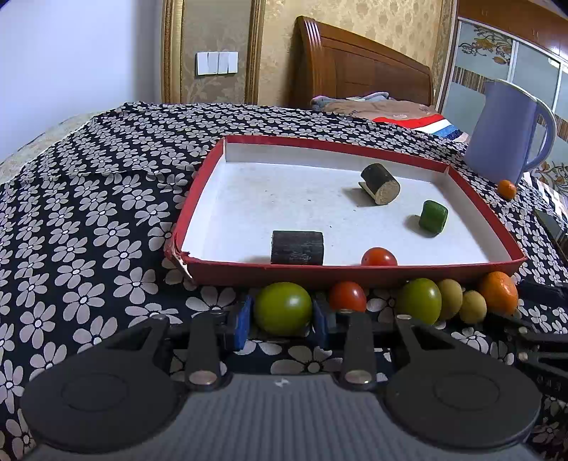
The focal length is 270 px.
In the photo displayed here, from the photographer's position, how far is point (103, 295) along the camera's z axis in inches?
5.91

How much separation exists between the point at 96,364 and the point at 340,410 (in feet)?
0.220

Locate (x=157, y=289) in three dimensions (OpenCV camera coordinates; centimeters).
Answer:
(-8.4, 3.7, 16.6)

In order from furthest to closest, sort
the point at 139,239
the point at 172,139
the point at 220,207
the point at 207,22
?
the point at 207,22, the point at 172,139, the point at 220,207, the point at 139,239

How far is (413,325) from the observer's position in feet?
0.278

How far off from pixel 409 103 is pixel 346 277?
184.5 cm

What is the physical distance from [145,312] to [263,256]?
3.79 inches

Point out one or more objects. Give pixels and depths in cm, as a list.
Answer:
- large green tomato [283, 307]: 13.3 cm
- red tomato [347, 295]: 15.9 cm
- red tray [354, 275]: 16.3 cm

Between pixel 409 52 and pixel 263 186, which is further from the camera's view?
pixel 409 52

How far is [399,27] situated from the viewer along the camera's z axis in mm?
1388

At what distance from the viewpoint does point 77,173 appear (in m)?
0.281

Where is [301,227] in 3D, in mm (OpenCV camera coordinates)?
(18, -8, 232)

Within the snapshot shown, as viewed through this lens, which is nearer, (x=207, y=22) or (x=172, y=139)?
(x=172, y=139)

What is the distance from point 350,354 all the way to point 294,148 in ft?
0.891

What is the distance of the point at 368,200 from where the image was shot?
0.277 metres

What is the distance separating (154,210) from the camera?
0.236m

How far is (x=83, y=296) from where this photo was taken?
0.478 ft

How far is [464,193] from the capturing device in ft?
0.951
